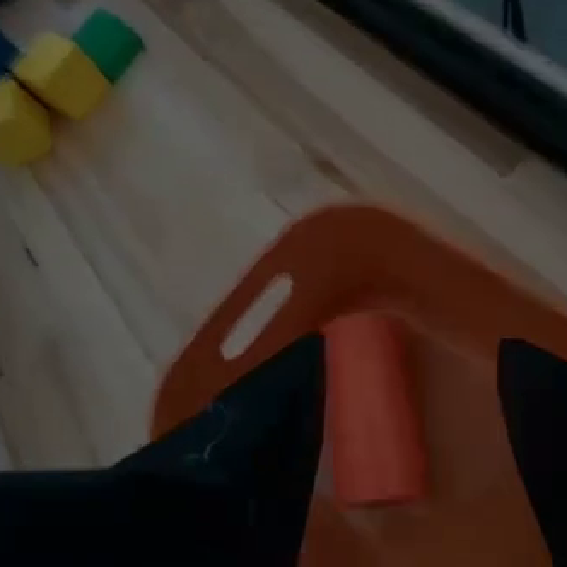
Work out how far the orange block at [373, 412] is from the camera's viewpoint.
I'd say 0.188 m.
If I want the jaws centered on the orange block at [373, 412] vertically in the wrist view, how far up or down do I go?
Estimate: 0.057 m down.
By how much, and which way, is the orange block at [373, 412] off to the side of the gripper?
I'd say 0.008 m left.
